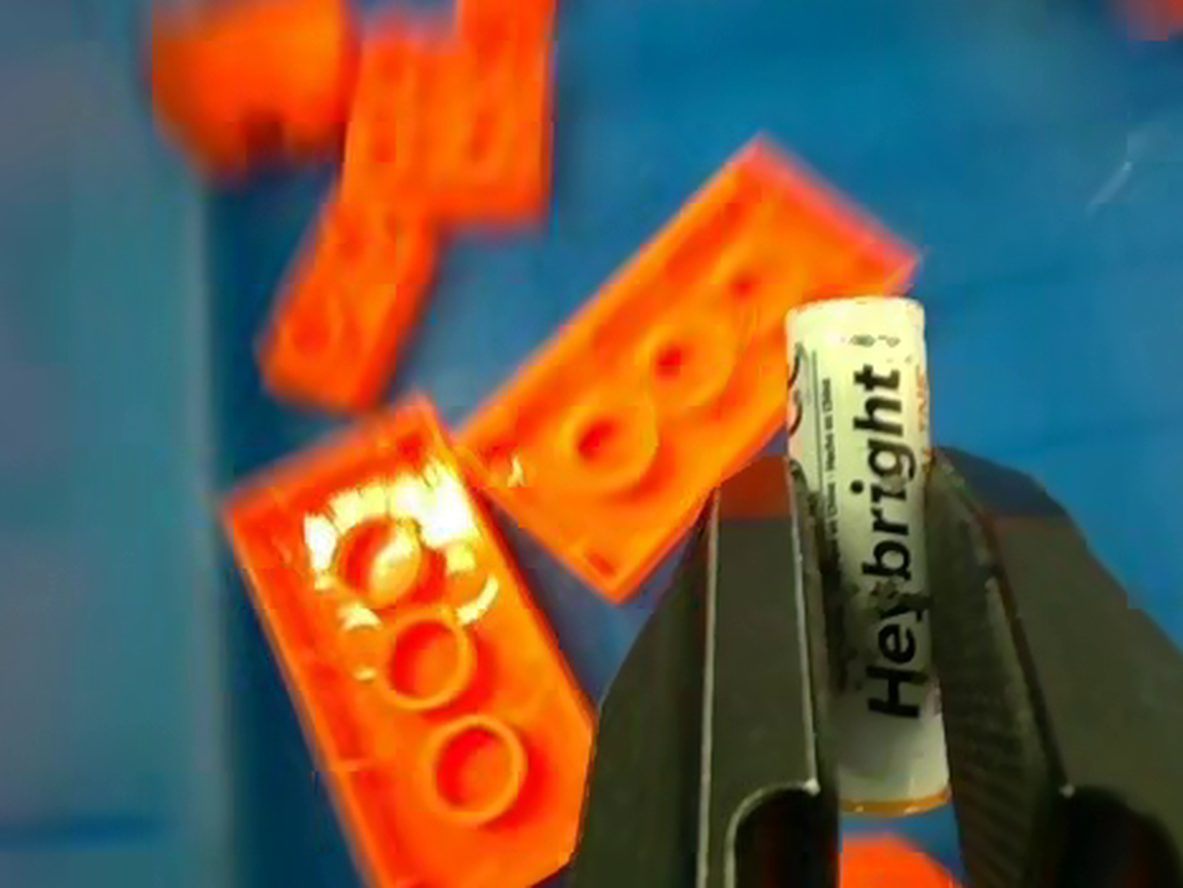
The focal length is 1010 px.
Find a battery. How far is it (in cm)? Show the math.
Pixel: (872, 531)
Edges: (852, 300), (877, 810)
Span in the image = √((877 − 852)² + (810 − 300)²) = 511 px
True span ≈ 4.8 cm
Distance from the camera = focal length × true span ÷ span in the image = 1010 × 4.8 ÷ 511 = 9.5 cm
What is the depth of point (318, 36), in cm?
18.4
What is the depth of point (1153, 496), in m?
0.15
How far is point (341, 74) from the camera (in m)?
0.18
